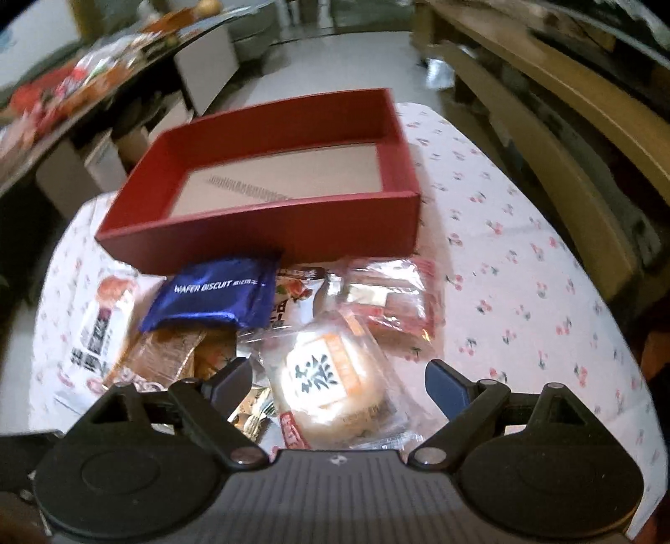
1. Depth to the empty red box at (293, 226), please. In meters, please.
I'd estimate 0.219 meters.
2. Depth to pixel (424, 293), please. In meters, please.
I'd estimate 0.198 meters.
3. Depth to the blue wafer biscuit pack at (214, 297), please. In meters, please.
I'd estimate 0.202 meters.
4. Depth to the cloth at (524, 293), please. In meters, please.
I'd estimate 0.215 meters.
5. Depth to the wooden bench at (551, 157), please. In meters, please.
I'd estimate 0.258 meters.
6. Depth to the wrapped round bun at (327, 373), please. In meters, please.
I'd estimate 0.148 meters.
